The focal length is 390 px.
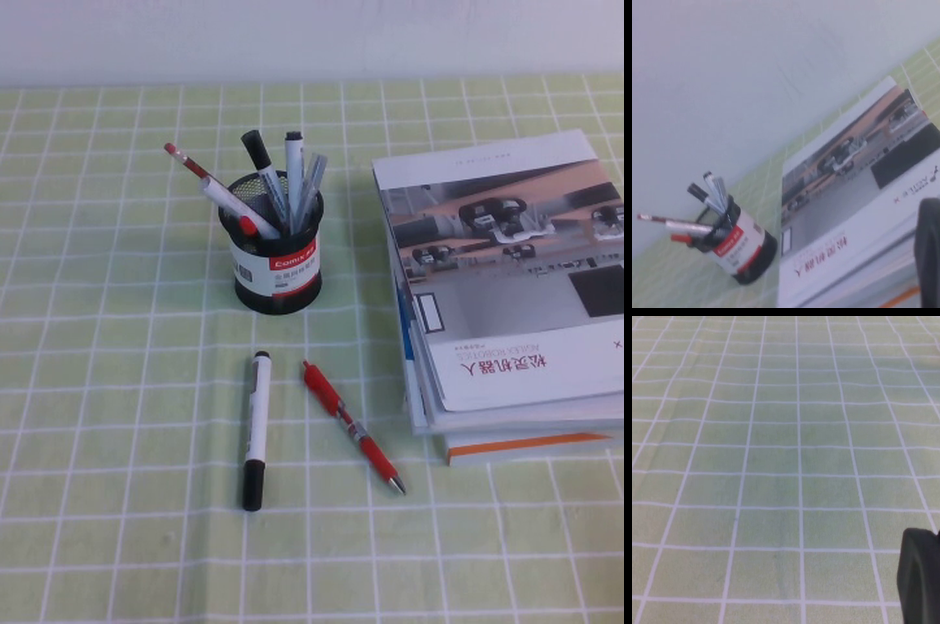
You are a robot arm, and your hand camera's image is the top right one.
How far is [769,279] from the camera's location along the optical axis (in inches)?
20.77

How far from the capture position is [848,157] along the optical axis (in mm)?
474

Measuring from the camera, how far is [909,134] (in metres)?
0.408

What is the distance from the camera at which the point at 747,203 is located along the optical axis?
773 millimetres

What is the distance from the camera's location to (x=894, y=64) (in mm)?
740

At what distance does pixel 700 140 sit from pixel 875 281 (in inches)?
24.17

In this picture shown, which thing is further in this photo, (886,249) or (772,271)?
(772,271)

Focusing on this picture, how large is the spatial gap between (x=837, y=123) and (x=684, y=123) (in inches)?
15.64

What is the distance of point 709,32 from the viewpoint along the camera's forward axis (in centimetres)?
73.3

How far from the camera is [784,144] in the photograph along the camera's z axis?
2.767 feet

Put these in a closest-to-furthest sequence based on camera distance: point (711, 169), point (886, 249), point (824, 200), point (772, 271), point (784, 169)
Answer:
point (886, 249), point (824, 200), point (772, 271), point (784, 169), point (711, 169)

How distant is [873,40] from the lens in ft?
2.353

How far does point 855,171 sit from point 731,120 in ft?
1.461

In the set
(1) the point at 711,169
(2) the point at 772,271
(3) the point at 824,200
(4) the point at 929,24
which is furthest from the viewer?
(1) the point at 711,169

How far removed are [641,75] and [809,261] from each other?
1.897 ft

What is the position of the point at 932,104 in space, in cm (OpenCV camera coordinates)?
(21.0, -7.0, 55.3)

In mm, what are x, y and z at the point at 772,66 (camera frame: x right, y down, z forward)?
(-25, -169, 758)

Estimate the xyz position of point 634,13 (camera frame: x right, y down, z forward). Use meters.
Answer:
(-0.276, -0.257, 0.725)

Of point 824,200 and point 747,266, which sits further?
point 747,266

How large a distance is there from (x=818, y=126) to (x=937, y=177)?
47.9 centimetres

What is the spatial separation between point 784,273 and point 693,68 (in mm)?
510

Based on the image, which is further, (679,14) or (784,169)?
(679,14)

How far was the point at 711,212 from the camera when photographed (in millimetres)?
576
